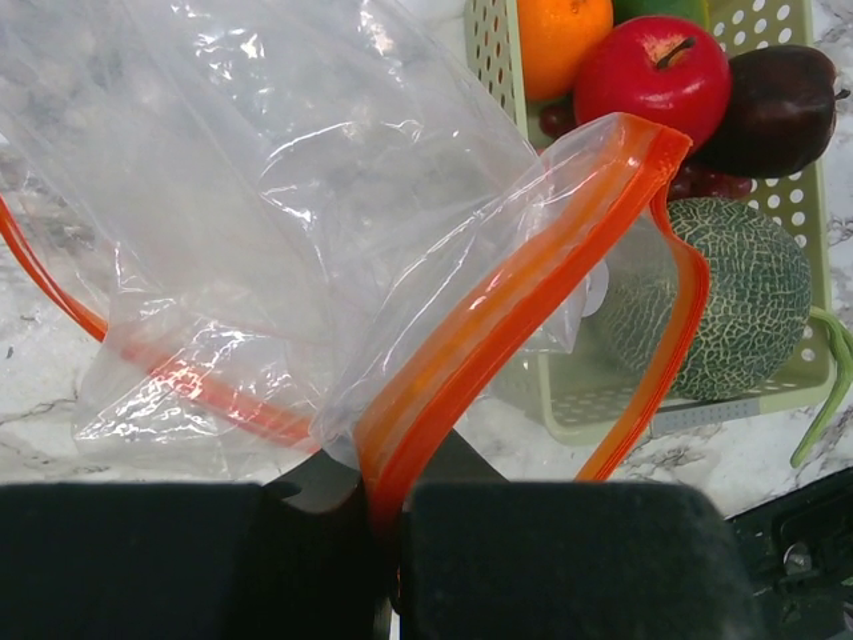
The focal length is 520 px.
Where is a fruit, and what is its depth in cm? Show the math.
Pixel: (659, 70)
Edges: (584, 61), (729, 91)
Apparent span = sqrt((729 - 584)**2 + (91 - 61)**2) = 148 px
Actual span ~ 7.5 cm
Distance from the camera = focal length * actual span / apparent span = 520 * 7.5 / 148 = 26.4 cm
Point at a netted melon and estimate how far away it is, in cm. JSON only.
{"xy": [760, 303], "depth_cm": 26.0}
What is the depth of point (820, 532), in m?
0.42
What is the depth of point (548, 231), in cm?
8.6
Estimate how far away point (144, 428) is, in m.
0.28
